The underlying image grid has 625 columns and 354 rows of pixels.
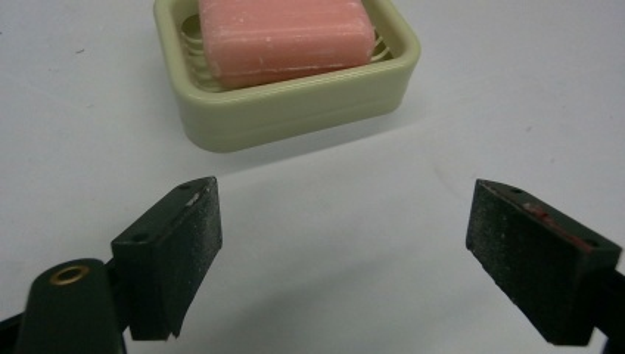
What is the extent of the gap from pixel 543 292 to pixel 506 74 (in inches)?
7.15

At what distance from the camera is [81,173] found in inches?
5.66

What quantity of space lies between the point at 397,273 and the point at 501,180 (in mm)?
80

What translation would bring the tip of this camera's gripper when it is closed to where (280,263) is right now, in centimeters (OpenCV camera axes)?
(-2.3, 2.9, 2.2)

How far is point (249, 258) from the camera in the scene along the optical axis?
0.442 ft

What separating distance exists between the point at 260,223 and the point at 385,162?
0.070m

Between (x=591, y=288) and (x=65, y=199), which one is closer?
(x=591, y=288)

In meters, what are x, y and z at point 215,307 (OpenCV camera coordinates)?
(-0.038, 0.051, 0.125)

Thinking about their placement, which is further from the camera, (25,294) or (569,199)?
(569,199)

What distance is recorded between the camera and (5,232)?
0.422ft

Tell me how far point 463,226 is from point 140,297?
13.9 cm

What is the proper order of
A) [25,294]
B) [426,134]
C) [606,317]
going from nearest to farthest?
[606,317], [25,294], [426,134]

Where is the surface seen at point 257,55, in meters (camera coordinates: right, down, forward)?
(-0.024, -0.052, 0.135)

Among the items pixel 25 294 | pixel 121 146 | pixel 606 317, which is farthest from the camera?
pixel 121 146

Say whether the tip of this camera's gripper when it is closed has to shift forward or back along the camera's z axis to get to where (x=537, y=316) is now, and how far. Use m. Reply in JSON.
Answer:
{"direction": "back", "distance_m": 0.041}

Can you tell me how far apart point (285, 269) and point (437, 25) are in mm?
196

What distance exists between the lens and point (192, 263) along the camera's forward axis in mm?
78

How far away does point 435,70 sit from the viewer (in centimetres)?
20.1

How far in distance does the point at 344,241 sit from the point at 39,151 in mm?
146

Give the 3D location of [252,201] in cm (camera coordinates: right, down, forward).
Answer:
(-2.7, 1.1, 14.6)

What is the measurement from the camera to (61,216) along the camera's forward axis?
134 mm

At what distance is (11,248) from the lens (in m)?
0.126

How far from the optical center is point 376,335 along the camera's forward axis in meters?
0.126

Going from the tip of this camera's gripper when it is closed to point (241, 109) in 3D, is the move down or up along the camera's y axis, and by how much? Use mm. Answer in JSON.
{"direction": "up", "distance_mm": 36}

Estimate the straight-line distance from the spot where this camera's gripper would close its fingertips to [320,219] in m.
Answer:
0.035

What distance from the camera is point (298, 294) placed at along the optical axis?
5.12 inches

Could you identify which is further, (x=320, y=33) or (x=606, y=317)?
(x=320, y=33)
